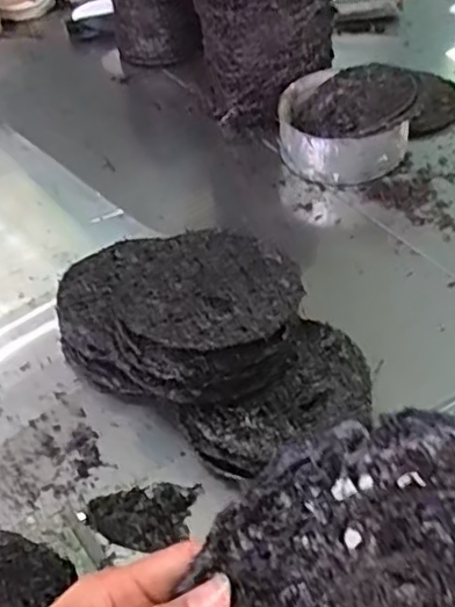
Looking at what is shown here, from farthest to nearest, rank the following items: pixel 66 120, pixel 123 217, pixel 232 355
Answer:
pixel 66 120
pixel 123 217
pixel 232 355

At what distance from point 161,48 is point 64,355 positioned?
2.567ft

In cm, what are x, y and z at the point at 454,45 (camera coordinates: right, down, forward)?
(43.7, -49.7, 135.1)

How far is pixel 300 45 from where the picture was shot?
1107mm

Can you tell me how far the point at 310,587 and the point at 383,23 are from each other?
138.0cm

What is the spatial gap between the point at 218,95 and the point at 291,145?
0.201 meters

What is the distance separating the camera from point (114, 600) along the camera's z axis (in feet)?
0.851

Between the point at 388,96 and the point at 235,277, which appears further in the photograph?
the point at 388,96

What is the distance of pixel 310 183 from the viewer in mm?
1088

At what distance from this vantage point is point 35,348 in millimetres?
870

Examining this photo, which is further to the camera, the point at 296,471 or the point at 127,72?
the point at 127,72

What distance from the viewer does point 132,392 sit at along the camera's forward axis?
0.808 meters

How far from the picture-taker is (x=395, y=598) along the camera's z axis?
0.788 feet

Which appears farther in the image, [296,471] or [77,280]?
[77,280]

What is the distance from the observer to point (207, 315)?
0.749 metres

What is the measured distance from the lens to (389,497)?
248mm

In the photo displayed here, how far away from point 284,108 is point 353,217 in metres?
0.223

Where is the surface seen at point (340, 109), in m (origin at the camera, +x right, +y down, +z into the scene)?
(0.180, -0.308, 1.110)

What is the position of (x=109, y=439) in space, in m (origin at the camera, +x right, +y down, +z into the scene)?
(-0.137, 0.157, 0.794)

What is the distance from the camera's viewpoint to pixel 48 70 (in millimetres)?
1401

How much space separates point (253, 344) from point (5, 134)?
2.412 feet

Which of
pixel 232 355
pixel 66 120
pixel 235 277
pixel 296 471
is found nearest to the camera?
pixel 296 471

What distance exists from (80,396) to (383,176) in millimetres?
580
